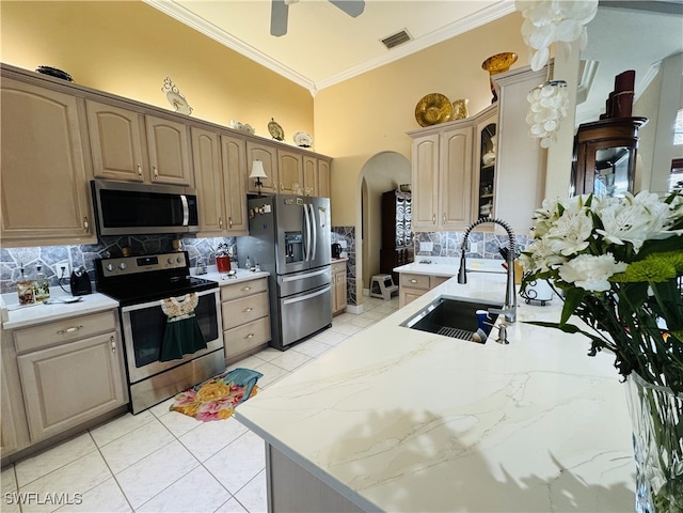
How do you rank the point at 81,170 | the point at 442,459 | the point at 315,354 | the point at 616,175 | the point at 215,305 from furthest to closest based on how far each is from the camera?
the point at 315,354 → the point at 215,305 → the point at 81,170 → the point at 616,175 → the point at 442,459

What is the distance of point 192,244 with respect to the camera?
2975 mm

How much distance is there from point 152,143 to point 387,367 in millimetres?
2654

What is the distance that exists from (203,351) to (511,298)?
8.07 feet

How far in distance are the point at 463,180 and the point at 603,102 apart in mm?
1274

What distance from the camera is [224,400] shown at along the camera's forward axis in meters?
2.26

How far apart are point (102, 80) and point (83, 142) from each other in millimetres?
857

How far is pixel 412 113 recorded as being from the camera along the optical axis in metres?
3.57

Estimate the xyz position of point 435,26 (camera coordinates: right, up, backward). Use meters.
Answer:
(1.06, 2.59, -3.13)

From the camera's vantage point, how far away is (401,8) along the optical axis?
2.83m

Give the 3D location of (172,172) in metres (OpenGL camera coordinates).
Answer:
(-1.54, 0.76, -2.53)

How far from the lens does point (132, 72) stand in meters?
2.61

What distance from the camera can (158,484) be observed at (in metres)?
1.54

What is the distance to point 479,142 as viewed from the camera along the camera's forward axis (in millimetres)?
2770

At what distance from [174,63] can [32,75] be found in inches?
55.7

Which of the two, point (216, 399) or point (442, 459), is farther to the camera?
point (216, 399)

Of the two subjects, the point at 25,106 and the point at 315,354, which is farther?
the point at 315,354

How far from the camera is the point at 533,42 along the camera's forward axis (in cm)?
54

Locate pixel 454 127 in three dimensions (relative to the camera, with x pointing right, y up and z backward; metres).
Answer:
(1.19, 1.36, -2.94)

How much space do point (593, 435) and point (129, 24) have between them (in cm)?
409

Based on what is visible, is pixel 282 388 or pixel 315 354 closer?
pixel 282 388

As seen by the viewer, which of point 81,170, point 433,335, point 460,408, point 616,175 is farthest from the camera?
point 81,170

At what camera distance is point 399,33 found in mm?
3211
